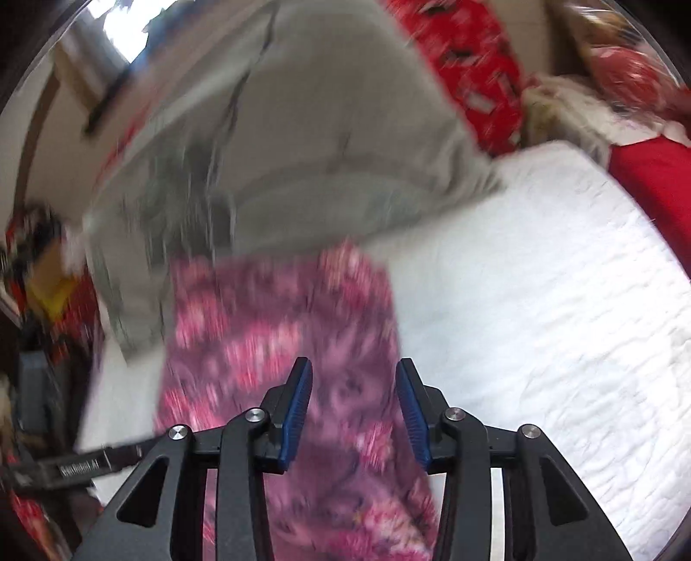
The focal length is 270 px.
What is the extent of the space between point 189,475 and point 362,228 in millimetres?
223

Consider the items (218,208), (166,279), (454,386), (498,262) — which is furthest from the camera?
(166,279)

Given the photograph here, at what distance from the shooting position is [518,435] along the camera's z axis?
62 millimetres

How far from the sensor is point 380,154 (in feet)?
0.632

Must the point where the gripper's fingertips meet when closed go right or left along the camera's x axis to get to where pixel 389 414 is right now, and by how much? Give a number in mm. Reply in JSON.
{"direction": "right", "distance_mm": 25}

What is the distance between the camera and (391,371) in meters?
0.175

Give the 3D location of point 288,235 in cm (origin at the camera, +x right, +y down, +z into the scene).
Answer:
(-5.6, -5.4, 24.1)

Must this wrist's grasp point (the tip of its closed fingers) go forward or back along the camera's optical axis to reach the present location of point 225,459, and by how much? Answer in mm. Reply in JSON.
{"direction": "back", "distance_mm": 74}

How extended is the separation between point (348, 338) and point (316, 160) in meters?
0.146

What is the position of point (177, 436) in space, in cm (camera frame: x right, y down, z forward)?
(-5.3, 4.4, 6.1)

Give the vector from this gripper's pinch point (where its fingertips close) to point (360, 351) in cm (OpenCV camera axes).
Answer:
(0.8, 0.5, 5.6)

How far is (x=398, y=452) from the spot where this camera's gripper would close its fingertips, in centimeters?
6.7

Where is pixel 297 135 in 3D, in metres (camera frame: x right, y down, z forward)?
(-0.041, -0.130, 0.186)

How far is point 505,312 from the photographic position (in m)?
0.165

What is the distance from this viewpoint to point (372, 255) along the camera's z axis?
0.251 metres

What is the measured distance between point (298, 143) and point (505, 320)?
0.689ft

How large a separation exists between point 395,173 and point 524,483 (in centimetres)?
21.8

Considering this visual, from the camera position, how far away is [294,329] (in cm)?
21.0

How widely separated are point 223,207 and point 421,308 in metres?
0.206

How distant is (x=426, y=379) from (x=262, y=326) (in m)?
0.142

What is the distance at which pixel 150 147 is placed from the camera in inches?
7.99

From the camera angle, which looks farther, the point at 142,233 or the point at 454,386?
the point at 142,233

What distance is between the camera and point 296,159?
199 mm

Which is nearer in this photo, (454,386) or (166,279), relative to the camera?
(454,386)

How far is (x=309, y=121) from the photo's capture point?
179mm

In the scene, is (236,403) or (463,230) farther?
(463,230)

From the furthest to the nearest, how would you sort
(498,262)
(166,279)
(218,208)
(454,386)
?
1. (166,279)
2. (218,208)
3. (498,262)
4. (454,386)
